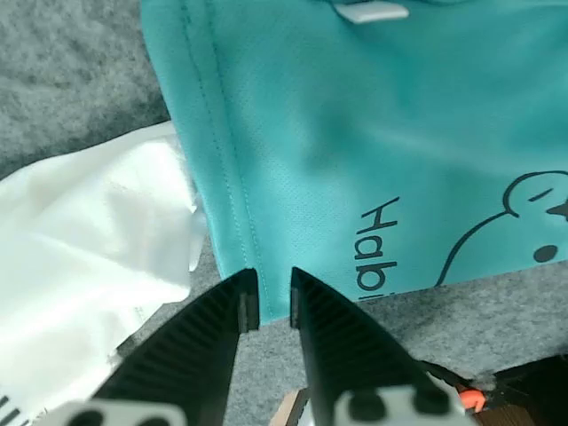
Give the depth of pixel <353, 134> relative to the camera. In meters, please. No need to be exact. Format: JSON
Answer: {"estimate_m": 0.15}
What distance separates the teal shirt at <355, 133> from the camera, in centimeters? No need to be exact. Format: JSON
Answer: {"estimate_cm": 15}
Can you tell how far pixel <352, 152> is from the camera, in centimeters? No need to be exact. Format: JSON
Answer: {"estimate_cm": 15}
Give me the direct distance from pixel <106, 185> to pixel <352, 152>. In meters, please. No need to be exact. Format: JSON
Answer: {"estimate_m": 0.09}
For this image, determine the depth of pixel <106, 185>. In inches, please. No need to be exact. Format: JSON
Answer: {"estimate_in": 5}
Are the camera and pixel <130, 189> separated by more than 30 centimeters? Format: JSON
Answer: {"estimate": false}
